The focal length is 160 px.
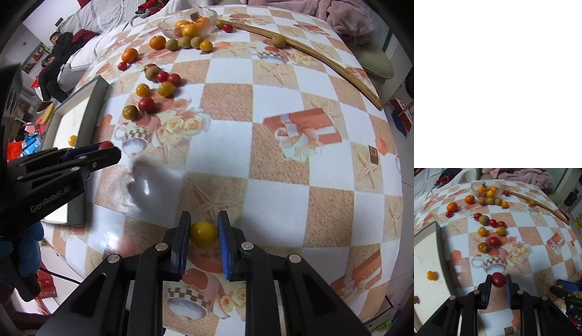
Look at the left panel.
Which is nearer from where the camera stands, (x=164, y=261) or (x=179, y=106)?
(x=164, y=261)

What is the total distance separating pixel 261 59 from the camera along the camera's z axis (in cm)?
18.6

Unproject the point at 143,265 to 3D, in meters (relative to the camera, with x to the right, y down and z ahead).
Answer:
(-0.028, 0.042, 0.063)

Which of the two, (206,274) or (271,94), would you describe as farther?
(271,94)

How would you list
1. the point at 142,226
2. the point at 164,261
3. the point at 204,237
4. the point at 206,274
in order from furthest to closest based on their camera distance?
the point at 142,226 → the point at 206,274 → the point at 204,237 → the point at 164,261

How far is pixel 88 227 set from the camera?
17.9 cm

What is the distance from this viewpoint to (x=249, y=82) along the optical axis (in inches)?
7.03

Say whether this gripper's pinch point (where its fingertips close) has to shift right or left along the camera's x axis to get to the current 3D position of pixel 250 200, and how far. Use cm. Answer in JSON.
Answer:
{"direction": "right", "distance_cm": 4.4}

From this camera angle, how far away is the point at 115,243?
16.5cm

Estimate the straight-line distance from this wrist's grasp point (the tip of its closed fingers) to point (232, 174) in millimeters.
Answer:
55

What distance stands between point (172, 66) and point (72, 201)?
0.264 meters

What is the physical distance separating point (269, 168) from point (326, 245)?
0.104 metres

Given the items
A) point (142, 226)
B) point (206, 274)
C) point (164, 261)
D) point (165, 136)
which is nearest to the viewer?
point (164, 261)

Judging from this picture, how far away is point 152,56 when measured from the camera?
0.807 feet

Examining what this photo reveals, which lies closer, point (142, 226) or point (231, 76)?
point (142, 226)

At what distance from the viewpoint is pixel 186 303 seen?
124 millimetres

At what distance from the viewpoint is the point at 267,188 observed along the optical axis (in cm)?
14.5

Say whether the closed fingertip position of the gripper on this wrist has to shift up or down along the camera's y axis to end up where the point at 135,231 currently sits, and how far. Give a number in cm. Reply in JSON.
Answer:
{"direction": "down", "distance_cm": 2.7}

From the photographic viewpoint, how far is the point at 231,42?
210mm

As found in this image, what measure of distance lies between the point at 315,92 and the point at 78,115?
44.5cm

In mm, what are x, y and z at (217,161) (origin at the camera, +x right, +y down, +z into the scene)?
(15, -15, 162)

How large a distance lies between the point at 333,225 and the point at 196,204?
0.487ft

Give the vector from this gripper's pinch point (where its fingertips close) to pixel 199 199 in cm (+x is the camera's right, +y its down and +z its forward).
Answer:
(-0.5, -1.3, 2.8)

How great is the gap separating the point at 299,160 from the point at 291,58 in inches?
7.26

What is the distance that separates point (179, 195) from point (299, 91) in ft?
0.667

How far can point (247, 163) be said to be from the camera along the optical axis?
0.508 feet

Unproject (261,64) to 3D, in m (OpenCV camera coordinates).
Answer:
(0.088, -0.168, 0.183)
